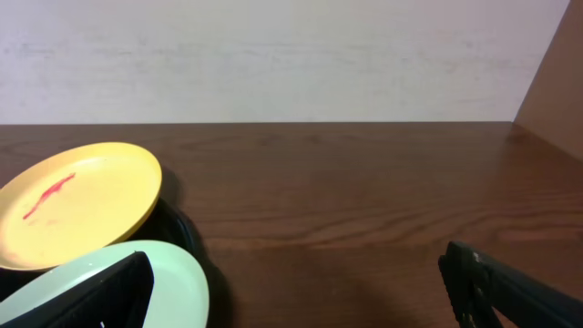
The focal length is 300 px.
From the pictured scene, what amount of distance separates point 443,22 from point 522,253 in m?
0.41

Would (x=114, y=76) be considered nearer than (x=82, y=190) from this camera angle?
No

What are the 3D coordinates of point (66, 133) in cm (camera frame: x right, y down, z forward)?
(-41.8, -5.5, 55.2)

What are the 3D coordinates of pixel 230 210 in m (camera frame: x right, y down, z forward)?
(-0.073, 0.060, 0.375)

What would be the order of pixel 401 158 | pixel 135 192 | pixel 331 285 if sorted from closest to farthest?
pixel 331 285, pixel 135 192, pixel 401 158

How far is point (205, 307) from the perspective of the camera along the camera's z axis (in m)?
0.22

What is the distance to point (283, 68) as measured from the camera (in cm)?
55.8

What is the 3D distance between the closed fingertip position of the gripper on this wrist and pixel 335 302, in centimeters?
20.1

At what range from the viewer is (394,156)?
0.51 meters

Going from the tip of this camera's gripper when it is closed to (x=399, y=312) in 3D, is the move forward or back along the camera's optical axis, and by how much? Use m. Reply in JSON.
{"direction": "forward", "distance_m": 0.166}

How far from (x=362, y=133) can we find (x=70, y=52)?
21.67 inches

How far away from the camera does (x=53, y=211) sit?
0.33 meters

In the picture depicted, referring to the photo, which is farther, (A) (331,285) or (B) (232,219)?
(B) (232,219)

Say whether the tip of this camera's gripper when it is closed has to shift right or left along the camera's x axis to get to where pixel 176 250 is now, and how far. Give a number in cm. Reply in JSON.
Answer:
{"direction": "left", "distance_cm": 10.0}

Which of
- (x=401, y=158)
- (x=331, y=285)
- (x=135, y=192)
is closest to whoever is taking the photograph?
(x=331, y=285)

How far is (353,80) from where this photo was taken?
58.1cm

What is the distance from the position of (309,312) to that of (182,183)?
25.6 cm

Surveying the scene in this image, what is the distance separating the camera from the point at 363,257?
31.6 centimetres

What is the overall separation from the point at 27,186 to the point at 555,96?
34.12 inches

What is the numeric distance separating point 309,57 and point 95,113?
1.411 feet

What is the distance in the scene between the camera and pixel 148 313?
0.24m

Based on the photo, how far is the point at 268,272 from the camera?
294 millimetres

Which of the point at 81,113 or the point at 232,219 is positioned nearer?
the point at 232,219

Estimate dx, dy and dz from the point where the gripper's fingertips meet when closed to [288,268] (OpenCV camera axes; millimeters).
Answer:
(0, 73, 206)

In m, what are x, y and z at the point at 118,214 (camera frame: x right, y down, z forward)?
(-0.188, 0.057, 0.324)

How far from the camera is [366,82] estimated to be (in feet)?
1.92

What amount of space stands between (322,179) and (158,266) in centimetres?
25.1
